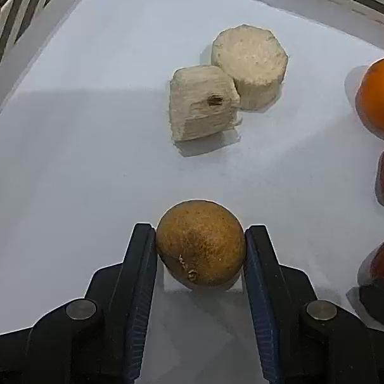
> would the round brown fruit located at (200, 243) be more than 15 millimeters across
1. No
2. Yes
2
